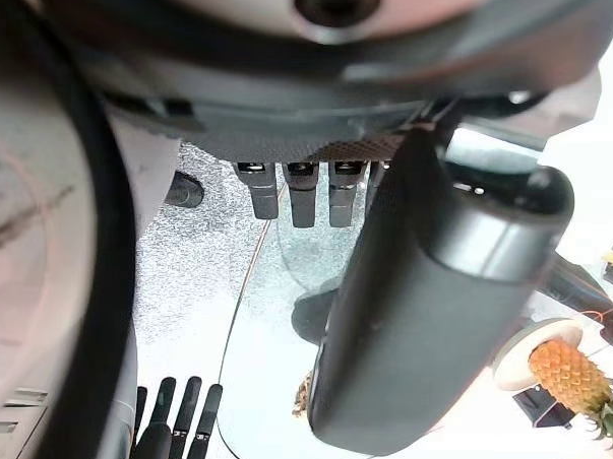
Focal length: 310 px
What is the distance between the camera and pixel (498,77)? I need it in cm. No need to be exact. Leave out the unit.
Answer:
5
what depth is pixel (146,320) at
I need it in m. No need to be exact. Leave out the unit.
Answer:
0.81
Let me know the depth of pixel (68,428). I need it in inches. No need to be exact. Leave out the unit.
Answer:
4
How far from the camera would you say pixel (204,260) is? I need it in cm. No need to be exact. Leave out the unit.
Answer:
77
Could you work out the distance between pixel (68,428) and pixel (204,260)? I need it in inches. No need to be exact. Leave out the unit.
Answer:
28
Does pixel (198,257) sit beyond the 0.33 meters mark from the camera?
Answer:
Yes
